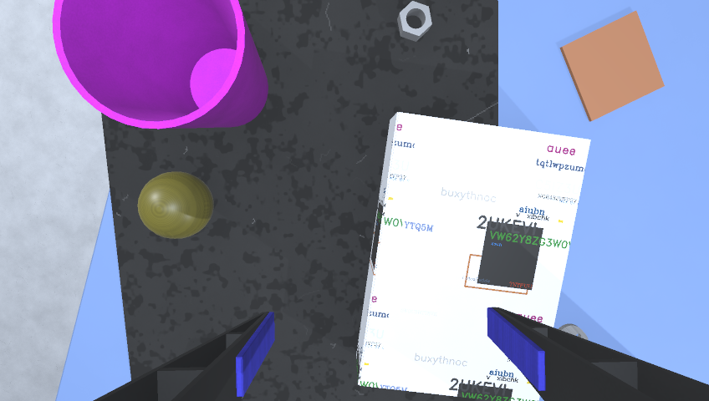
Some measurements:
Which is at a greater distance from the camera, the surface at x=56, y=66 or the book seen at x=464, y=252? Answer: surface at x=56, y=66
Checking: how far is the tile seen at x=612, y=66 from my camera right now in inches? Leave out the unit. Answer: 9.2
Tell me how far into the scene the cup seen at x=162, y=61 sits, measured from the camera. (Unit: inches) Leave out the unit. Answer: 7.7
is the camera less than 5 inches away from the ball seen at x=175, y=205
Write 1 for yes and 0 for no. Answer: 0
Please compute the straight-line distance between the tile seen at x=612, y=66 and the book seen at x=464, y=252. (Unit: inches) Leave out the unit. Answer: 6.6
